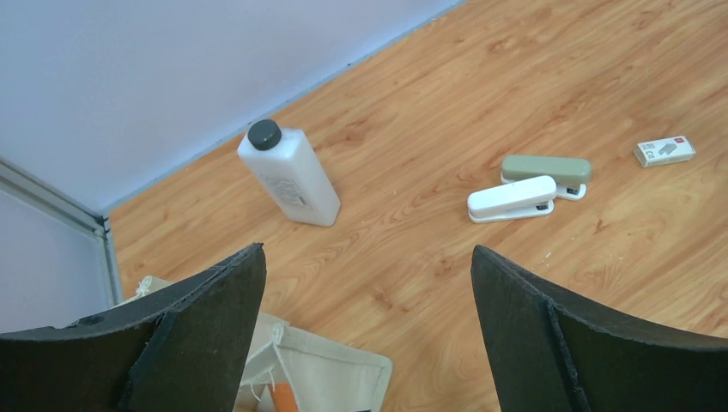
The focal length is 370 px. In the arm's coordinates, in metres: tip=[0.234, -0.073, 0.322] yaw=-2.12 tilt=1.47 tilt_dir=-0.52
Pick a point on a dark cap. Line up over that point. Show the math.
Dark cap: pixel (263, 133)
Where the gripper would land: (436, 377)
Error right in the image ≈ -0.151 m
Error up in the image ≈ 0.224 m
Image right, in the arm's axes = (cos(yaw), sin(yaw)) = (cos(-2.12), sin(-2.12)) = (-0.522, -0.853)
Image up, in the arm's axes = (-sin(yaw), cos(yaw)) = (0.853, -0.522)
Move = error right * image right + error up * image up = -0.151 * (-0.522, -0.853) + 0.224 * (0.853, -0.522) = (0.270, 0.012) m
New position = tip + move = (0.234, -0.073) + (0.270, 0.012) = (0.504, -0.061) m
Length of the move = sqrt(0.270^2 + 0.012^2) = 0.270 m
Lined up to begin with (within 0.02 m)? 0.270 >= 0.02, so no
